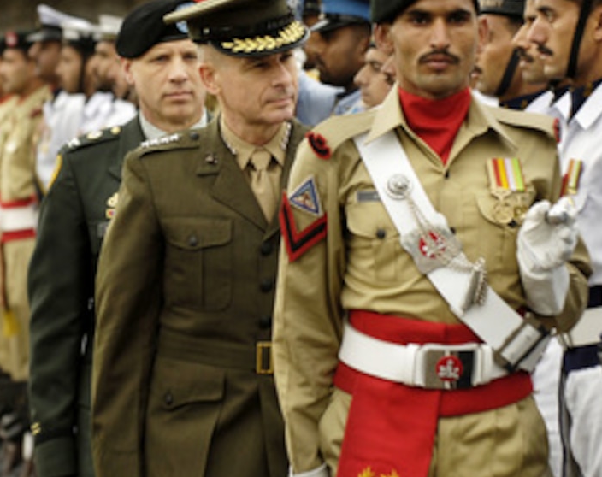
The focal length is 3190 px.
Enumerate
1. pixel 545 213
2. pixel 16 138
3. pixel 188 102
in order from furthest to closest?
pixel 16 138
pixel 188 102
pixel 545 213

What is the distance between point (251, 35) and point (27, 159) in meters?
12.2

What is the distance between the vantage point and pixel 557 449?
10718mm

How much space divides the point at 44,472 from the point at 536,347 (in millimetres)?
1961

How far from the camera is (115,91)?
63.1ft

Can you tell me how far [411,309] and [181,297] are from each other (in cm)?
99

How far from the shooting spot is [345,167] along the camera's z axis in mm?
7669

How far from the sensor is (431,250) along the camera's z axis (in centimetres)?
742

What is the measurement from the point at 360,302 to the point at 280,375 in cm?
28

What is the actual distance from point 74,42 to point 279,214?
12.4 m

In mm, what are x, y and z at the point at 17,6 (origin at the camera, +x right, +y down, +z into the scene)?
(-4073, -3336, 45887)

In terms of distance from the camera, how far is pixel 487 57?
1251 centimetres

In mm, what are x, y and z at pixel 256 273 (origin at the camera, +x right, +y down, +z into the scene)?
(-115, 89, 8199)

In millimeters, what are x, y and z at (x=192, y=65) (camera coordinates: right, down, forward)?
(-338, -541, 9968)

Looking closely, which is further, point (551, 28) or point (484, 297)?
point (551, 28)

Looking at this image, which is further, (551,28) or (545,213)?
(551,28)

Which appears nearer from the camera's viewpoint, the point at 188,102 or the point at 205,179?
the point at 205,179

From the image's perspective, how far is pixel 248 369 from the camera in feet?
26.8

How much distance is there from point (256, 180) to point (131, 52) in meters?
1.67

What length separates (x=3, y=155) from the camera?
2111cm

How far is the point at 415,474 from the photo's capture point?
7.40 metres

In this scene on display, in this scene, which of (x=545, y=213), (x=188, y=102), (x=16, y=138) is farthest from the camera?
(x=16, y=138)

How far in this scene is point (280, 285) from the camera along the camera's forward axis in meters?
7.74
